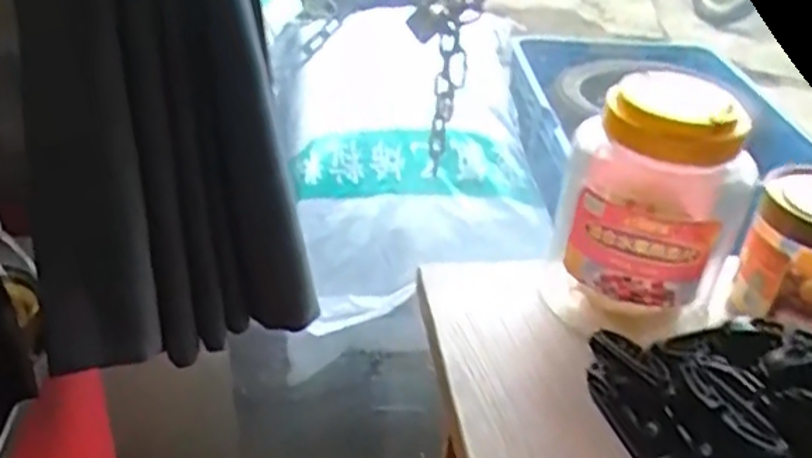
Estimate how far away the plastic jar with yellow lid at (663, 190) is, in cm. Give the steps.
Endpoints: (687, 74), (631, 339)
True size ≈ 18.0 cm
Apparent size = √((687 - 631)² + (339 - 74)²) = 271 px
Focal length ≈ 800 px
Distance from the camera = focal length × true size / apparent size = 800 × 18.0 / 271 = 53.1 cm
